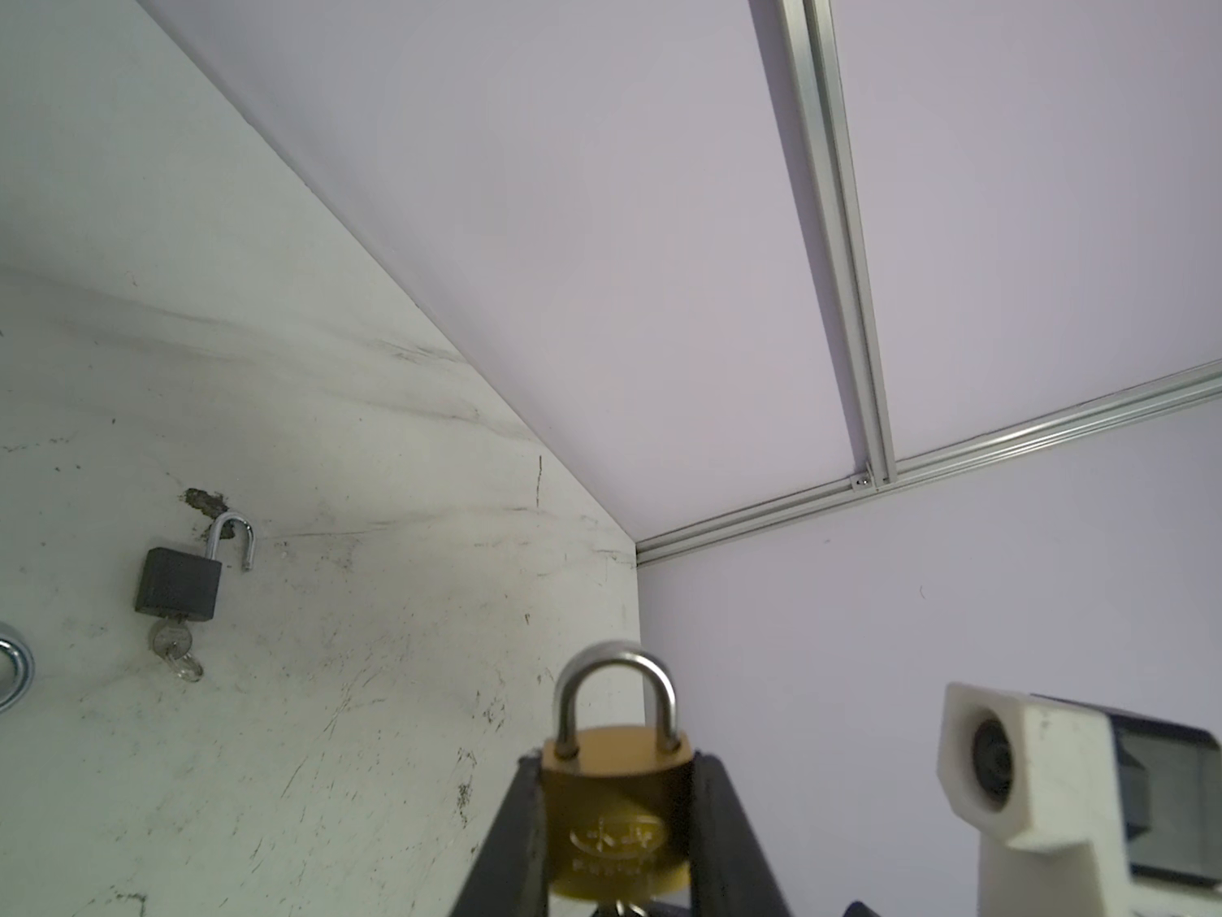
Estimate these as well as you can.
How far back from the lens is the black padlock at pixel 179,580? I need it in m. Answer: About 0.268 meters.
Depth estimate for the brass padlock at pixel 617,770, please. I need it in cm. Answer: I'd say 8.6 centimeters.
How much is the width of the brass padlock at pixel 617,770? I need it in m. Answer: The brass padlock at pixel 617,770: about 0.024 meters.
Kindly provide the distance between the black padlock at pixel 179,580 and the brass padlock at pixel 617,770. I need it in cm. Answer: ~28.3 centimeters
